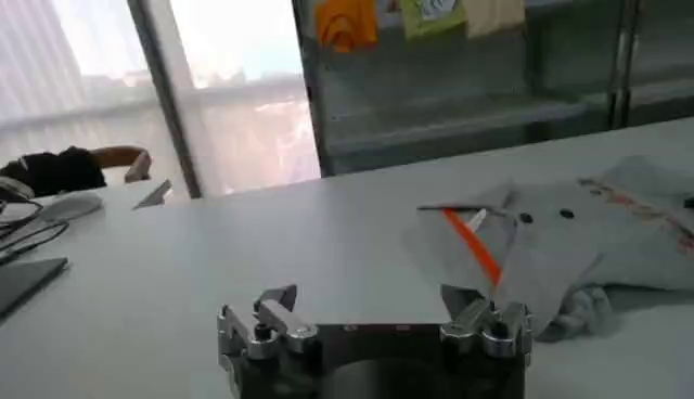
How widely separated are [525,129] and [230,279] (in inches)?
60.18

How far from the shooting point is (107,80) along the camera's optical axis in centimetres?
167.1

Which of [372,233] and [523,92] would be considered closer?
[372,233]

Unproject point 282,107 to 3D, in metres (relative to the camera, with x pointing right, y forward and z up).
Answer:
(-0.315, 1.715, 0.461)

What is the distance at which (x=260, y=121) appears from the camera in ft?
5.706

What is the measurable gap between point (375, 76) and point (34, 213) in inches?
47.50

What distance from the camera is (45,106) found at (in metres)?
1.702

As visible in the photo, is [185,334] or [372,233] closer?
[185,334]

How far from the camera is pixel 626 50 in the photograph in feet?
3.490

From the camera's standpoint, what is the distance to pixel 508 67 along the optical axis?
4.965ft

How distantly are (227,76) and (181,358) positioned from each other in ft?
5.263

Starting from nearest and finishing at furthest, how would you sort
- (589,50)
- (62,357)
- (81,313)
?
(62,357)
(81,313)
(589,50)

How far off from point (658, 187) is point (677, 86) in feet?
4.099

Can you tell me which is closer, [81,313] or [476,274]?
[476,274]

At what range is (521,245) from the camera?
31.7 cm

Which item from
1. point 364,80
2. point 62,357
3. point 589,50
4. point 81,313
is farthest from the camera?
point 364,80

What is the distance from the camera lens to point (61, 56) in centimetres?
162.7

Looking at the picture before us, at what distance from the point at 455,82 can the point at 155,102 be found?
55.08 inches

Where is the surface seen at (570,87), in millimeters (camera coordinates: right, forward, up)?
(826, 1316, 433)

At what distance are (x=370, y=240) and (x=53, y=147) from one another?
2038 millimetres

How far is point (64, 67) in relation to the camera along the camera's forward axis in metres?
1.643

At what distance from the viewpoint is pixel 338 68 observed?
57.64 inches

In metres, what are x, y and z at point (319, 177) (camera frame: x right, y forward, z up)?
(-0.147, 1.827, 0.136)
